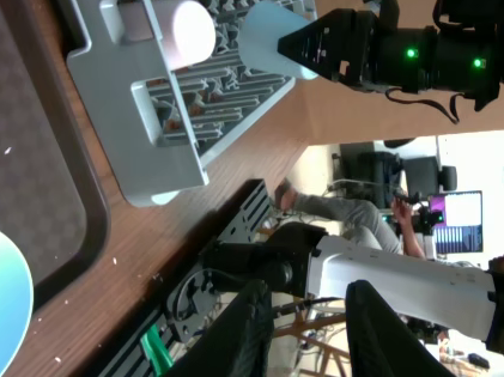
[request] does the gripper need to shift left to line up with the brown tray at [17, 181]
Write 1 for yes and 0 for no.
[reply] 1
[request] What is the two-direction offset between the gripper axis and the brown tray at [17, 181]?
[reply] 22.5 cm to the left and 7.4 cm down
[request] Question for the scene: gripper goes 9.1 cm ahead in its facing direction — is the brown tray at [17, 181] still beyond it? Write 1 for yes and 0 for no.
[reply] 1
